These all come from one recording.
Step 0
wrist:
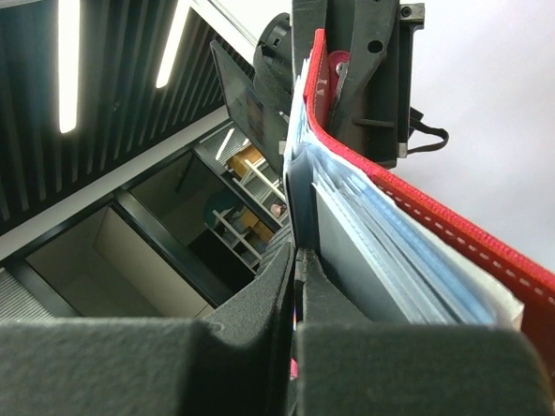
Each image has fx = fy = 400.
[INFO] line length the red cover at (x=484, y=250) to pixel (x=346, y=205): 1.5 inches
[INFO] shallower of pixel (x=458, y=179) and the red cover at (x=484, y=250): The red cover at (x=484, y=250)
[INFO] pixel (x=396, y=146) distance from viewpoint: 8.9 inches
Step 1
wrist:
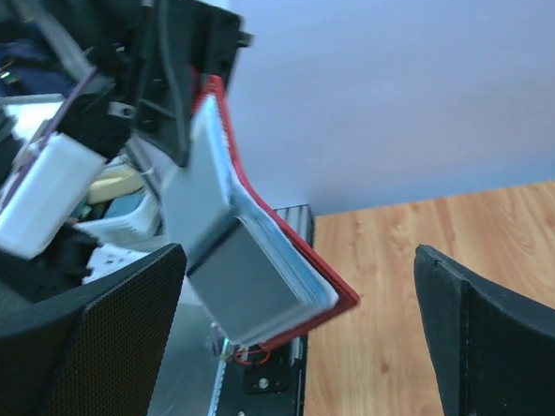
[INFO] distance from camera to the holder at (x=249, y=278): 8.5 inches
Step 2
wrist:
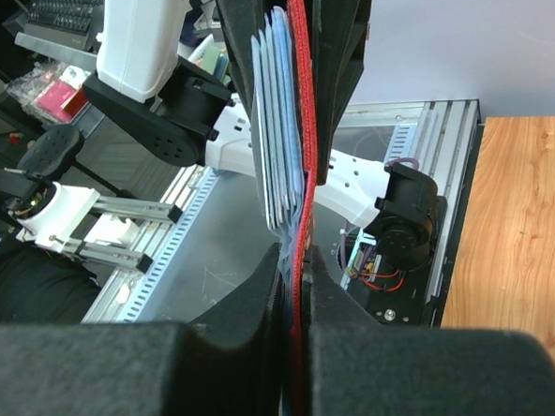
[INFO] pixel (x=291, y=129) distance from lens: 4.7 inches
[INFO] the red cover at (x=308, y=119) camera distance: 4.7 inches
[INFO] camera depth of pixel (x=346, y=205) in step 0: 4.4 inches
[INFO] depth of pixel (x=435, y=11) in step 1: 23.5 inches
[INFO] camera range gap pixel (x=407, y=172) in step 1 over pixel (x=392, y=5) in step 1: 7.3 inches
